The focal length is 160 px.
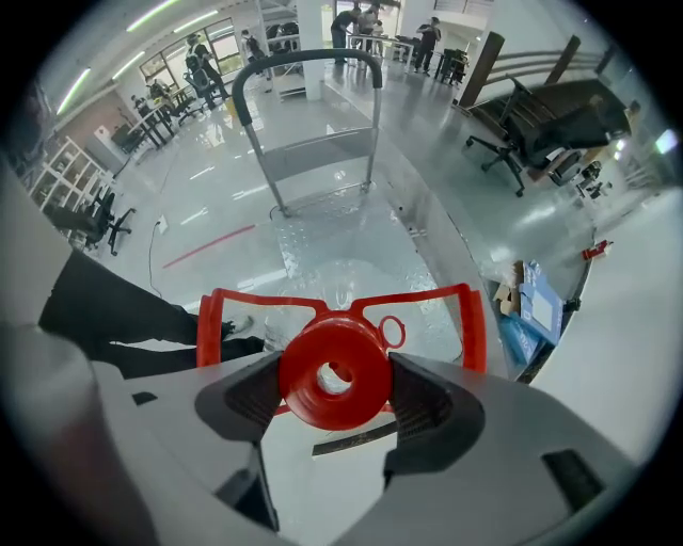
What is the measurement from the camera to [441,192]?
2.517ft

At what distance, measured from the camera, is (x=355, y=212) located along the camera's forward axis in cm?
82.0

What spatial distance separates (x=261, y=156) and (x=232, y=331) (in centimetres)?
85.4

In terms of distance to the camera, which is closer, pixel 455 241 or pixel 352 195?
pixel 455 241

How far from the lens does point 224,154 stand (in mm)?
1298

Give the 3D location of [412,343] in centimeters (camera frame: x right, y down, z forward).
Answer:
(31.3, 29.4, 63.2)

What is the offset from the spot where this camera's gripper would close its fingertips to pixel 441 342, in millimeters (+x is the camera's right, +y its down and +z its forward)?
(473, 255, 533)

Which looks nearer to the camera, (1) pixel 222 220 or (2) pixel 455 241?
(2) pixel 455 241

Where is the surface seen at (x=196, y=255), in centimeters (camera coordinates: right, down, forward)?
(-104.3, -15.0, 94.7)

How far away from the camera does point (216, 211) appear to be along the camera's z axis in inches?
41.52

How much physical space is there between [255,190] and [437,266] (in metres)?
1.430

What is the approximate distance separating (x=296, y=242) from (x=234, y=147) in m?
1.688

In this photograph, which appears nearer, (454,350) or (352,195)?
(454,350)

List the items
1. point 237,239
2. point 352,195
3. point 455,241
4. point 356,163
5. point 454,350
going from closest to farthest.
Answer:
point 454,350, point 455,241, point 352,195, point 237,239, point 356,163

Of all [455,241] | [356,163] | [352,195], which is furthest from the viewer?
[356,163]

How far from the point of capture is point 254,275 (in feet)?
2.984

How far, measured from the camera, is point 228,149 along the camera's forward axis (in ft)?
4.328

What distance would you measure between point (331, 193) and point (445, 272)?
81.3cm

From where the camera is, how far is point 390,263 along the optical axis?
0.736 meters

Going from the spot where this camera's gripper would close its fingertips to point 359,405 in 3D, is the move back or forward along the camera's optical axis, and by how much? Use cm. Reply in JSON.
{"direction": "back", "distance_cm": 3.5}

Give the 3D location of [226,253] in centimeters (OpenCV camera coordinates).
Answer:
(-76.0, -15.3, 95.2)

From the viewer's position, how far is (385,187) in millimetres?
1128

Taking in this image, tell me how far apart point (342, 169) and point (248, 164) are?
2.930 ft

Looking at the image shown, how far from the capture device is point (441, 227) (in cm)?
79.9

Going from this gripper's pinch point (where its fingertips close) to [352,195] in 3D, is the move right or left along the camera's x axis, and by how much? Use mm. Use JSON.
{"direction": "right", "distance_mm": 80}

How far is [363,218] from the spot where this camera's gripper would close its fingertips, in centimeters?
79.9

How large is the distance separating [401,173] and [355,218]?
0.532 m
